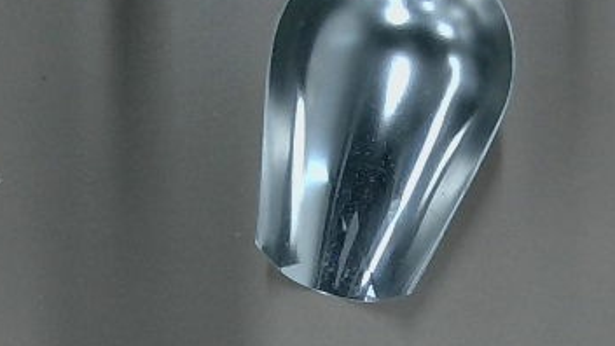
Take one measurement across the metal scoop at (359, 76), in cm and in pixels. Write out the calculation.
Real span ≈ 9.8 cm
Opposite edges: (269, 68), (511, 91)
Span in pixels = √((511 − 269)² + (91 − 68)²) = 243 px
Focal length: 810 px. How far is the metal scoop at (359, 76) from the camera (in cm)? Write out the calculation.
Distance from the camera = focal length × real span ÷ span in pixels = 810 × 9.8 ÷ 243 = 32.7 cm
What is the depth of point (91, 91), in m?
0.361
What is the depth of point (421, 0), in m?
0.327
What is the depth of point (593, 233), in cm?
36.1
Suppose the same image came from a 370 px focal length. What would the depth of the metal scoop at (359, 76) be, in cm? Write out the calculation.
Distance from the camera = focal length × real span ÷ span in pixels = 370 × 9.8 ÷ 243 = 14.9 cm
